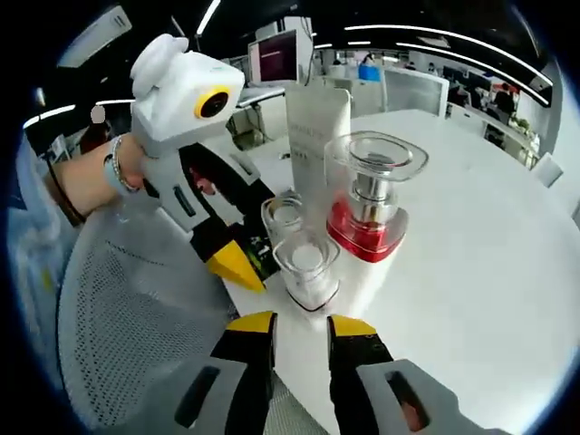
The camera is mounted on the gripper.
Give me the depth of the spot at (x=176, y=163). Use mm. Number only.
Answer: 111
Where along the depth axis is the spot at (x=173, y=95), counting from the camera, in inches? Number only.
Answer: 2.8
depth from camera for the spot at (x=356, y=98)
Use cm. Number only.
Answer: 238.9
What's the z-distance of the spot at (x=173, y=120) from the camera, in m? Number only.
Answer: 0.082
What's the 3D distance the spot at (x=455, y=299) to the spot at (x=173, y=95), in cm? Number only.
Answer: 31.7
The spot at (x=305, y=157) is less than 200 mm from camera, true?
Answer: yes
